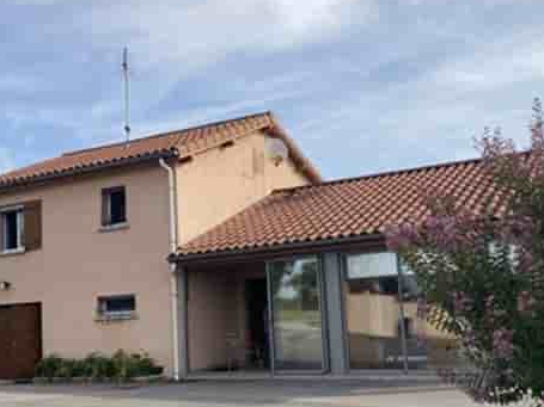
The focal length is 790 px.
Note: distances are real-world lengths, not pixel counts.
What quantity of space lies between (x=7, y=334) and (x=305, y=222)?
29.7 feet

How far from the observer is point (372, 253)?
1601cm

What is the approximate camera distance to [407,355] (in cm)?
1559

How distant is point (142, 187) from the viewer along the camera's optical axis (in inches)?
749

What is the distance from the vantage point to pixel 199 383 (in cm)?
1677

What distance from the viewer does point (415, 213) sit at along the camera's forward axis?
16.5m

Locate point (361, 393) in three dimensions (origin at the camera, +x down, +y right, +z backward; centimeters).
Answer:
(328, 155, -1347)

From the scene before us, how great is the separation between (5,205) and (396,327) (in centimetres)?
1163

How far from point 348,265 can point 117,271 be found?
604 cm

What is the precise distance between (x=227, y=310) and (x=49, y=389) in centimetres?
489

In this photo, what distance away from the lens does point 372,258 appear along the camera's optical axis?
1604cm

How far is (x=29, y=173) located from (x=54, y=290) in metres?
3.36

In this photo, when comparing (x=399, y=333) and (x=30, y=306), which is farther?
(x=30, y=306)

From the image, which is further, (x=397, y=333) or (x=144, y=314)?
(x=144, y=314)

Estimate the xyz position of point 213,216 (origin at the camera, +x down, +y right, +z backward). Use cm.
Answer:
(33, -146, -1974)

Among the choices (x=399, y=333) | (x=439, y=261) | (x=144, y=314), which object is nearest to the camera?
(x=439, y=261)

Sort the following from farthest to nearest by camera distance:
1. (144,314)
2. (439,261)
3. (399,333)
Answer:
1. (144,314)
2. (399,333)
3. (439,261)

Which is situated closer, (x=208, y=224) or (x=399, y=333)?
(x=399, y=333)

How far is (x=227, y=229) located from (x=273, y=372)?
12.8 ft

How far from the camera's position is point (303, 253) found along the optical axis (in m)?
16.9

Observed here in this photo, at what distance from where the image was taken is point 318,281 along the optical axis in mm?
16601

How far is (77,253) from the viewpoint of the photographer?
19830 millimetres

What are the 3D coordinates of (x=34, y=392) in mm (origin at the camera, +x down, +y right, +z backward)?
(3931, -4955, -16274)
